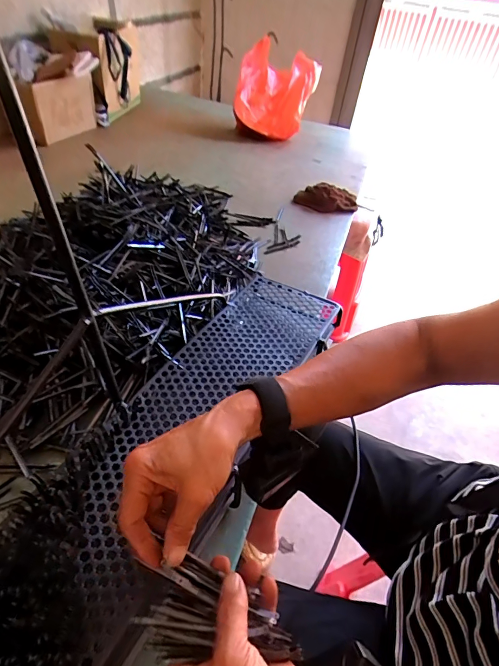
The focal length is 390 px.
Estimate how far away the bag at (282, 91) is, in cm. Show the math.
Edges: (301, 51), (264, 137)
Real span ≈ 28.3 cm
Span in pixels = √((301 - 264)² + (137 - 51)²) = 94 px
Distance = focal length × real span / span in pixels = 390 × 28.3 / 94 = 117.4 cm
